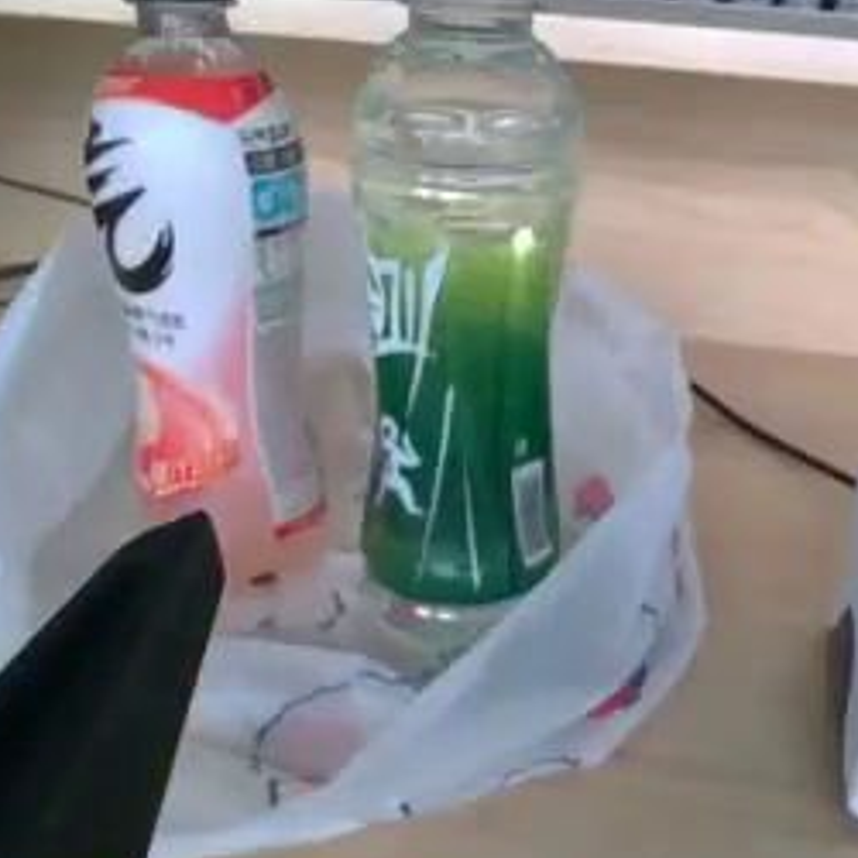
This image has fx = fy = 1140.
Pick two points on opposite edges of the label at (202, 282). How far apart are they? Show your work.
True size ≈ 13.0 cm
Edge pixels: (190, 75), (214, 483)
Apparent size = sqrt((214 - 190)^2 + (483 - 75)^2) = 409 px
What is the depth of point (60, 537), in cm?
39.0
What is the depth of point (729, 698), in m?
0.387
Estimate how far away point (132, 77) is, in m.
0.329
